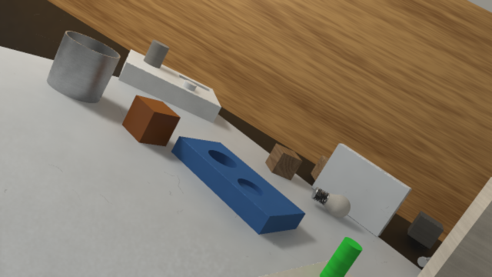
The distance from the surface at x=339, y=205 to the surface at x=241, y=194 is 14.5 cm.
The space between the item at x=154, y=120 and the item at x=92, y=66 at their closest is 3.6 cm.
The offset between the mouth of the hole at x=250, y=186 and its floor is 0.4 cm.
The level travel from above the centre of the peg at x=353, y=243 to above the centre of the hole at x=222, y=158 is 14.3 cm.
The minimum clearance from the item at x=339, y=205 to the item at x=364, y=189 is 2.3 cm.
